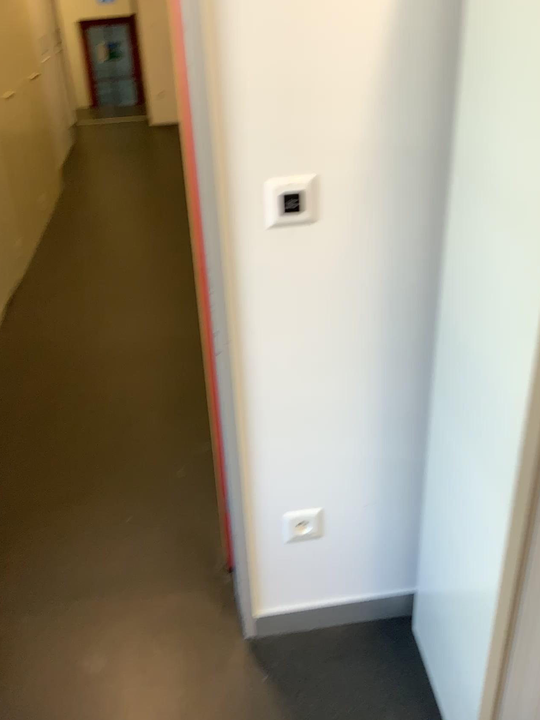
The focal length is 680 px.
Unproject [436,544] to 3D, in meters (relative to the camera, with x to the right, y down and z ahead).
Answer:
(0.36, 0.40, 1.51)

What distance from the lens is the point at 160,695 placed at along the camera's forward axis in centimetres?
167

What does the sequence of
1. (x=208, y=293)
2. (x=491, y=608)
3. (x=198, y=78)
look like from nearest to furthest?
(x=198, y=78) → (x=491, y=608) → (x=208, y=293)

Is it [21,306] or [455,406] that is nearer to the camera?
[455,406]

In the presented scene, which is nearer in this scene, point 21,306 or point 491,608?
point 491,608

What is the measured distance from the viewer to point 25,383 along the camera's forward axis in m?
3.00

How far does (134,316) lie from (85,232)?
1545 mm

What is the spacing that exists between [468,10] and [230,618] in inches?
60.0

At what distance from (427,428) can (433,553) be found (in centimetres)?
28

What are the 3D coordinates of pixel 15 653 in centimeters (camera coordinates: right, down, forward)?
(-66, 76, 179)

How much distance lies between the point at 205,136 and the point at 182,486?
4.69 ft

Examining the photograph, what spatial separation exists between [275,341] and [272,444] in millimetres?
259

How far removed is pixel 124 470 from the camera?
2437mm

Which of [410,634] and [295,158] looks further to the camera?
[410,634]

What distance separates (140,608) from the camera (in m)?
1.90

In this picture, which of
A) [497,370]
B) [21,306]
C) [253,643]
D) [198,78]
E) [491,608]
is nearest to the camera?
[497,370]

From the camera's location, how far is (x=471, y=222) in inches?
44.3

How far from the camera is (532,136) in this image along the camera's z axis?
2.88 feet

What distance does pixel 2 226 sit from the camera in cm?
374

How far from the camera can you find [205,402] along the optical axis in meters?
2.65

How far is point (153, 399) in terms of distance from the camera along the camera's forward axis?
2839mm

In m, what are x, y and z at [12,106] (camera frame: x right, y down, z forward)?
(-1.63, -1.59, 4.22)

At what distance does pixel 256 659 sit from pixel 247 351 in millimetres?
834
